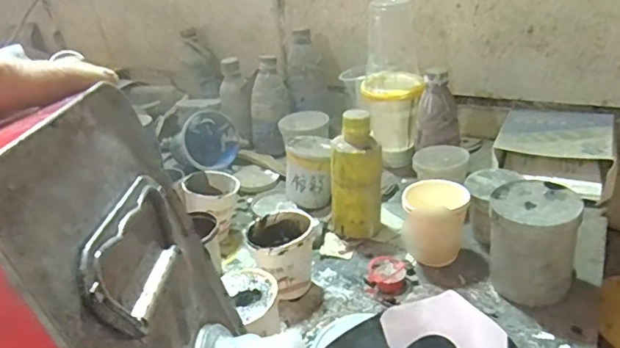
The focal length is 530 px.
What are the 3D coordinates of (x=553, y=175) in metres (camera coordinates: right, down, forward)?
(0.321, 0.001, 0.704)

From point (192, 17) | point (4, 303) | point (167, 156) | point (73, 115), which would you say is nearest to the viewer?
point (4, 303)

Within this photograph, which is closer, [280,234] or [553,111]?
[280,234]

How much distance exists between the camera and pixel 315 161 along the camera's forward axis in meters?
0.711

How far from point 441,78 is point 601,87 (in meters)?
0.247

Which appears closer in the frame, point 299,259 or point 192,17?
point 299,259

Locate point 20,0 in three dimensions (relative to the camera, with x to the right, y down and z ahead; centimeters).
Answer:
(-65.0, -39.0, 119.9)

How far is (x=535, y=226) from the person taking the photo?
49.7 centimetres

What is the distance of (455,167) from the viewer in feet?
2.208

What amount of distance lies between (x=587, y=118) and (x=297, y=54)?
44.3cm

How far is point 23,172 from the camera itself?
14.5 cm

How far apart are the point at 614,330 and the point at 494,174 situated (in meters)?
0.266

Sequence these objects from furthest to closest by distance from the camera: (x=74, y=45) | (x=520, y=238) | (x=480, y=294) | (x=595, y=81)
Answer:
(x=74, y=45) > (x=595, y=81) > (x=480, y=294) > (x=520, y=238)

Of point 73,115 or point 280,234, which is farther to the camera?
point 280,234

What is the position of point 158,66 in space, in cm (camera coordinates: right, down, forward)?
(-31.9, -22.6, 112.2)

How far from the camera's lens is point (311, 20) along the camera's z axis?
3.000ft

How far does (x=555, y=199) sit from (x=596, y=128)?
10.51 inches

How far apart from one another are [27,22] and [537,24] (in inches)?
42.23

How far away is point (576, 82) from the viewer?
2.538 ft

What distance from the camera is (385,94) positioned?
764 millimetres

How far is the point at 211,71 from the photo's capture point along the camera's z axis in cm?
104.0

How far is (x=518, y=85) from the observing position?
814 mm

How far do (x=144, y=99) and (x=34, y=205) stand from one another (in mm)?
948
